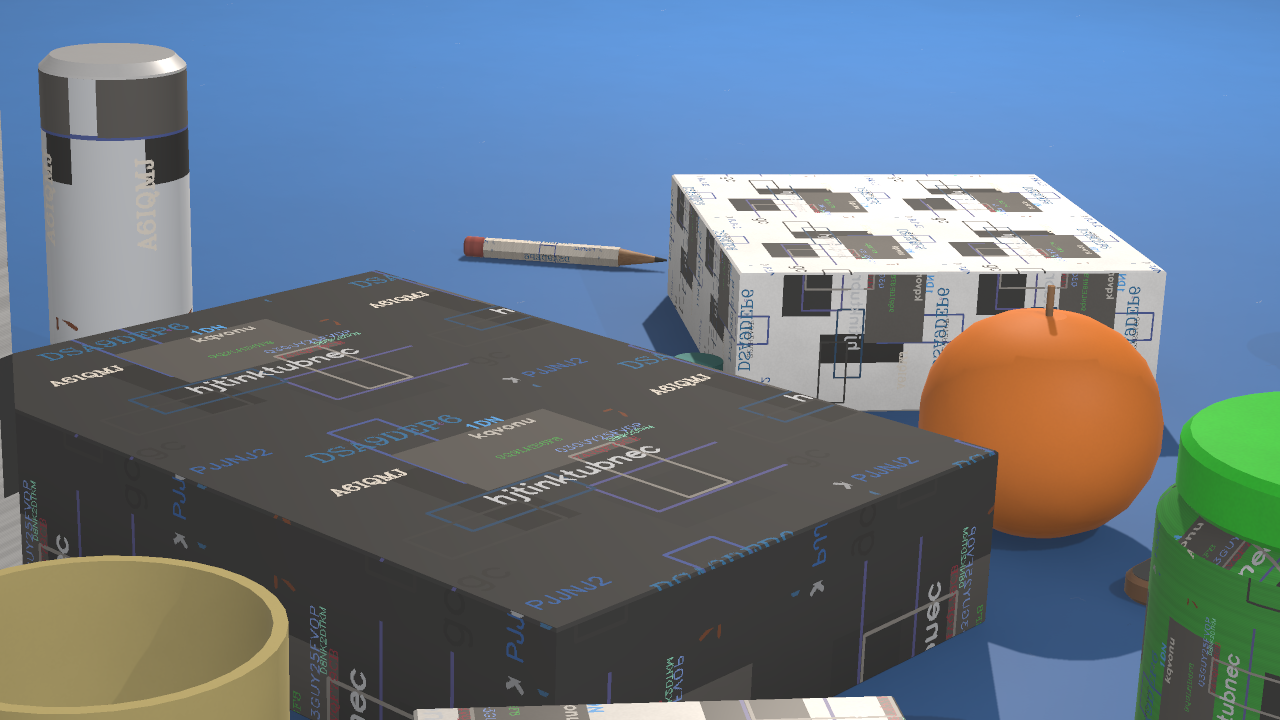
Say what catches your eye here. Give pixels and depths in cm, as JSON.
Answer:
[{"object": "can", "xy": [115, 187], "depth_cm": 84.5}, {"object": "box", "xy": [886, 274], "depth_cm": 89.6}]

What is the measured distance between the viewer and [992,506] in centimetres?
70.6

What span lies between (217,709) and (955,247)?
544 mm

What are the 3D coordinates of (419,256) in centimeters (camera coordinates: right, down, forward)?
(-10.5, -4.9, 111.7)

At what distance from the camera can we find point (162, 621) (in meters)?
0.51

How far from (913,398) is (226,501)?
1.141 ft

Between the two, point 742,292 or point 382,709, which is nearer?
point 382,709

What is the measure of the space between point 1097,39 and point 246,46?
0.65 metres

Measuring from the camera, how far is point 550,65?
1.62 m

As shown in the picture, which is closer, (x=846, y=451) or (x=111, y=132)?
(x=846, y=451)

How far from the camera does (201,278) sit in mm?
1067

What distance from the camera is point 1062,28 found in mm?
1854

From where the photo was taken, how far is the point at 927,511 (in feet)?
2.23

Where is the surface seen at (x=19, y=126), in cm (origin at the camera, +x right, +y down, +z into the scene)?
(-36.3, -13.7, 137.3)

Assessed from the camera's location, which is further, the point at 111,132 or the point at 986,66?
the point at 986,66

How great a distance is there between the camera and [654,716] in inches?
19.96

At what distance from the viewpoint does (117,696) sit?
1.683 ft

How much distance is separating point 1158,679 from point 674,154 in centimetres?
85.7
